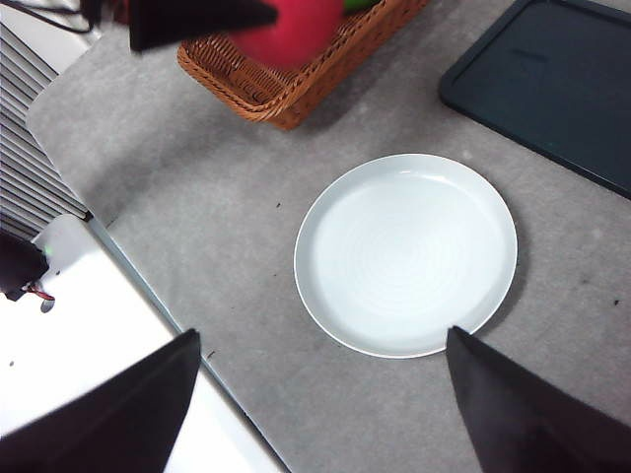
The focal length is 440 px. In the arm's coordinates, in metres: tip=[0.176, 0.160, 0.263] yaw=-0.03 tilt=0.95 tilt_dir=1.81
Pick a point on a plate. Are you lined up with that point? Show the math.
Plate: pixel (406, 254)
Going straight down, the gripper lands at: (439, 439)
Error right in the image ≈ -0.008 m
Error up in the image ≈ 0.144 m
Image right, in the arm's axes = (cos(yaw), sin(yaw)) = (cos(-0.03), sin(-0.03)) = (1.000, -0.030)
Image up, in the arm's axes = (-sin(yaw), cos(yaw)) = (0.030, 1.000)
Move = error right × image right + error up × image up = -0.008 × (1.000, -0.030) + 0.144 × (0.030, 1.000) = (-0.004, 0.144) m
New position = tip + move = (0.176, 0.160) + (-0.004, 0.144) = (0.172, 0.304) m
Length of the move = √((-0.004)² + 0.144²) = 0.144 m
Lined up (within 0.02 m)? 0.144 ≥ 0.02, so no
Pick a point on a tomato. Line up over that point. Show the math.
Tomato: pixel (297, 30)
Going straight down, the gripper lands at: (439, 439)
Error right in the image ≈ -0.039 m
Error up in the image ≈ 0.220 m
Image right, in the arm's axes = (cos(yaw), sin(yaw)) = (cos(-0.03), sin(-0.03)) = (1.000, -0.030)
Image up, in the arm's axes = (-sin(yaw), cos(yaw)) = (0.030, 1.000)
Move = error right × image right + error up × image up = -0.039 × (1.000, -0.030) + 0.220 × (0.030, 1.000) = (-0.032, 0.221) m
New position = tip + move = (0.176, 0.160) + (-0.032, 0.221) = (0.144, 0.381) m
Length of the move = √((-0.032)² + 0.221²) = 0.223 m
Already lined up (within 0.02 m)? 0.223 ≥ 0.02, so no
